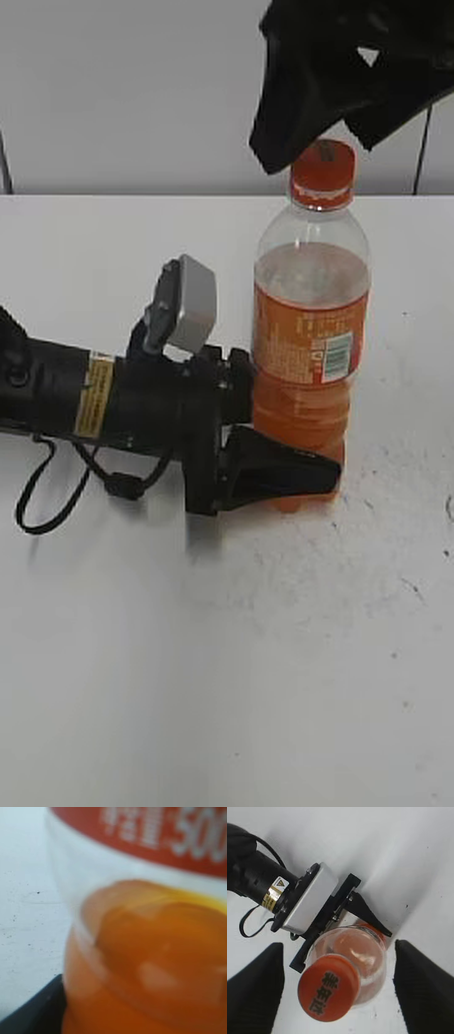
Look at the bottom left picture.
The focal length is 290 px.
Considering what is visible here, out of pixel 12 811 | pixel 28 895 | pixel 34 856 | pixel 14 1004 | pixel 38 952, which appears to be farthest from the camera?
pixel 12 811

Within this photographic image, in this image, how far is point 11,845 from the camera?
29.8 centimetres

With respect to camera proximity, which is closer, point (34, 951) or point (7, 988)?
point (7, 988)

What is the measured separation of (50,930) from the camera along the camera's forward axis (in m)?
0.20

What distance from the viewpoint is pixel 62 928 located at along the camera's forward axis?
0.20 meters

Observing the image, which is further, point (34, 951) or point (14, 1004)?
point (34, 951)

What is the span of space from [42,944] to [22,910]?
41mm

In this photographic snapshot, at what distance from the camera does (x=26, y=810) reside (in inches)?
15.17

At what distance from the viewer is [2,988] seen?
159 mm

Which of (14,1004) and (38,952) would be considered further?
(38,952)

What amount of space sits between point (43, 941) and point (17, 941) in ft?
0.05

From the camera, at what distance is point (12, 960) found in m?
0.17

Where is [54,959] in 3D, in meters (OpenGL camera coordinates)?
(-0.034, -0.023, -0.178)

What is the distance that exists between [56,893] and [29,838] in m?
0.11

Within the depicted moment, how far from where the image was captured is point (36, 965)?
0.17 metres

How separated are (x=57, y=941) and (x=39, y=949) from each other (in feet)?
0.04

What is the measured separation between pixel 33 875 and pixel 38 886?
0.02 metres

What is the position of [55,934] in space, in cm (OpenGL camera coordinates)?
(-3.8, -0.9, -19.6)

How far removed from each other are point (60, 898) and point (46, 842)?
0.10m

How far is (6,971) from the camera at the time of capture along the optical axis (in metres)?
0.17

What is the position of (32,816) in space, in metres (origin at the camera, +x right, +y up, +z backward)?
(-0.098, 0.126, -0.369)

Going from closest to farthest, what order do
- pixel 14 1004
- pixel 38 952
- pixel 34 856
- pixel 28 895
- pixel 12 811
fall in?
pixel 14 1004, pixel 38 952, pixel 28 895, pixel 34 856, pixel 12 811

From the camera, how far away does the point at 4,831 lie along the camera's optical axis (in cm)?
32.6
